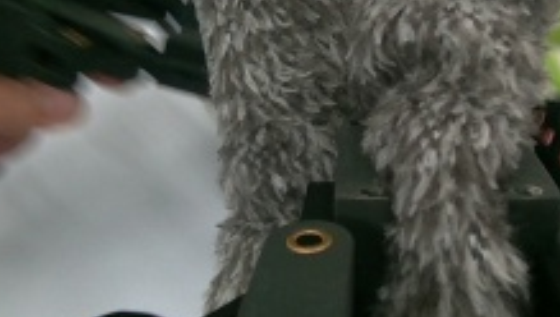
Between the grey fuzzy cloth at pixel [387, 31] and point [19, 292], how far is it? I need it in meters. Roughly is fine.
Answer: 0.32 meters.
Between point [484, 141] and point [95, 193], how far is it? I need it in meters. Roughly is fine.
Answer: 0.31 meters.
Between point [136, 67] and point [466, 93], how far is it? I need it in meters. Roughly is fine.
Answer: 0.16 meters.
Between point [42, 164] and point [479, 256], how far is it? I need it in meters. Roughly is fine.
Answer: 0.36 meters.
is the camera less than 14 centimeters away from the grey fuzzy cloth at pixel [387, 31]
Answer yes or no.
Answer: Yes.
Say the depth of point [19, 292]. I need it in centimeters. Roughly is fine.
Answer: 34 centimeters.
